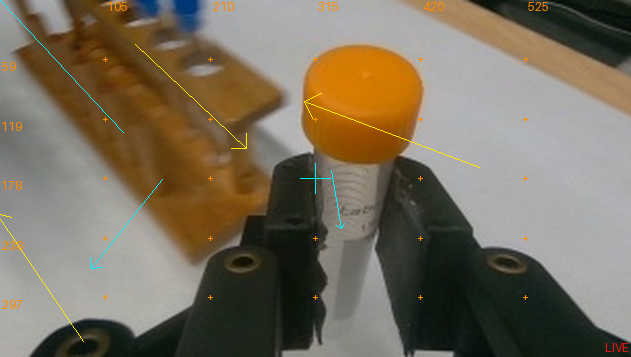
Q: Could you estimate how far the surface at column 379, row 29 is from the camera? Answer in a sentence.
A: The camera is 416 mm from the surface at column 379, row 29.
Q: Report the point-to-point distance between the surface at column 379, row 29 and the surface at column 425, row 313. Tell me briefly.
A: roughly 377 mm
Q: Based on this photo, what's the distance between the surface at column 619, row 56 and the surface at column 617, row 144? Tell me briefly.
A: Estimated: 1544 mm.
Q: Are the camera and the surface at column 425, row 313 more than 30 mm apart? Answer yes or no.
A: yes
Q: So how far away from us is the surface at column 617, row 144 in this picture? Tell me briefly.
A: Close to 333 mm.
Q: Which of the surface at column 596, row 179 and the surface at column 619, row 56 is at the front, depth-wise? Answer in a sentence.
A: The surface at column 596, row 179 is the nearer one.
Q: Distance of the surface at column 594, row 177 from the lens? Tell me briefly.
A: Close to 308 mm.
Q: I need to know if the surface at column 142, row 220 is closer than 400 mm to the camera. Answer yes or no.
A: yes
